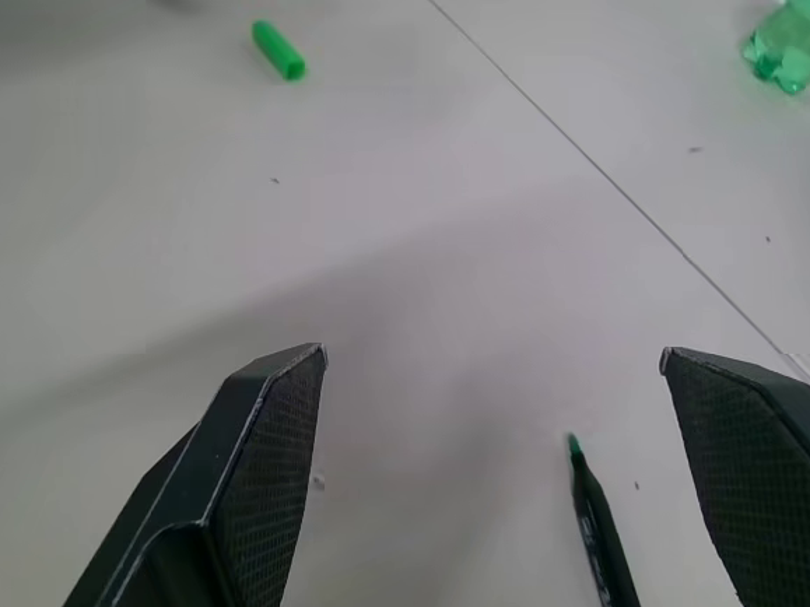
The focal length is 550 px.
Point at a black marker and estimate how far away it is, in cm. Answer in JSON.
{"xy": [605, 555], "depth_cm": 16.6}
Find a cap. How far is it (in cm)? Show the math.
Location: (280, 51)
Edge pixels: (254, 22), (302, 79)
Size in pixels = sqrt((302 - 254)^2 + (79 - 22)^2) = 75 px
True size ≈ 3.3 cm
Depth = focal length * true size / size in pixels = 550 * 3.3 / 75 = 24.2 cm
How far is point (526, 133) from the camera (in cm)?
26.5
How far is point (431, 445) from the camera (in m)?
0.169
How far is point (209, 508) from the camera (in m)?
0.058
